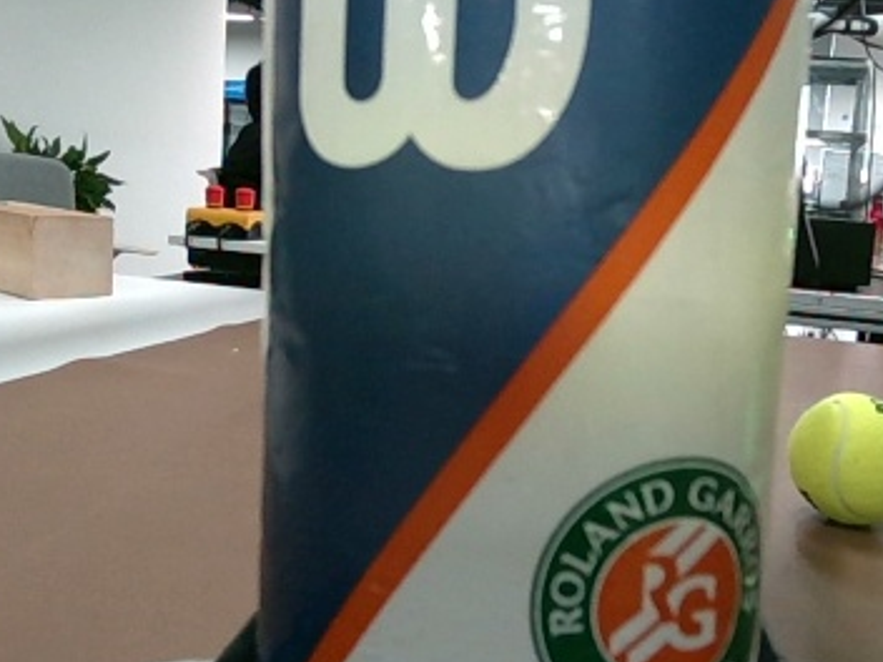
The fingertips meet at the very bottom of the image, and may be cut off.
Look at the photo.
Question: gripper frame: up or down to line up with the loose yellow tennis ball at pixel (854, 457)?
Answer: Down.

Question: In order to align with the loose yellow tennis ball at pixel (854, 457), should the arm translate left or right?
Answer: Right.

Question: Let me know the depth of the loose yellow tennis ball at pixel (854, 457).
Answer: 47.2 centimetres.

